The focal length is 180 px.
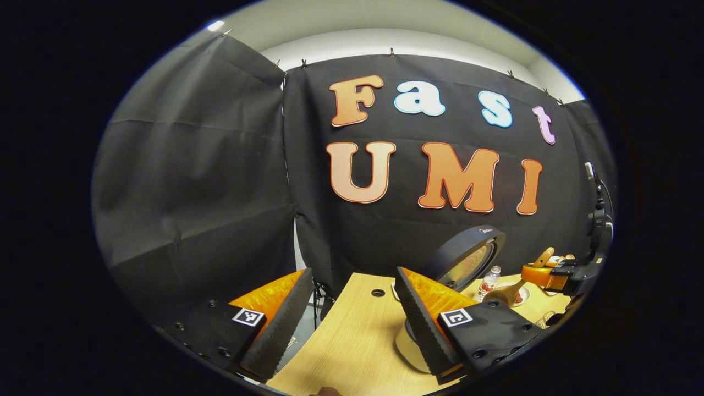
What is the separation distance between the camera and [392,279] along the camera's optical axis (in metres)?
0.78

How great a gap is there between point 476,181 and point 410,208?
33.2 cm

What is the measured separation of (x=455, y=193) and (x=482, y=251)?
42.3 centimetres

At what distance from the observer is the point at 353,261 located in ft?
3.11

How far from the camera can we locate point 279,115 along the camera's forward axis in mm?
846

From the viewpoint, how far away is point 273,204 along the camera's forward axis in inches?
31.15

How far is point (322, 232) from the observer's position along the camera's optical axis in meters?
1.00

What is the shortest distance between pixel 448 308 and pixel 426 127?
78.7 centimetres

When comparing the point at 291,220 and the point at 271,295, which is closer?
the point at 271,295

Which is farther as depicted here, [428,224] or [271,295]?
[428,224]

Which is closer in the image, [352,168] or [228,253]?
[228,253]

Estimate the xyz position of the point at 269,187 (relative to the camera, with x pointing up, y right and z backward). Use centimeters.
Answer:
(7.1, -39.4, -77.3)

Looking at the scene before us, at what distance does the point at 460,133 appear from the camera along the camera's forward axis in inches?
24.31

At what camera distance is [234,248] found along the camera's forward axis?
53.2cm

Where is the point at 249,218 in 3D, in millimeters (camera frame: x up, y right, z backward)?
(-86, -419, -636)

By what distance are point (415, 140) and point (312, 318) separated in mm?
1580

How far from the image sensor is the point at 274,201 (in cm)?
79.8

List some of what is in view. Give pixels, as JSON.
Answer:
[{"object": "pale wall", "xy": [385, 41]}]
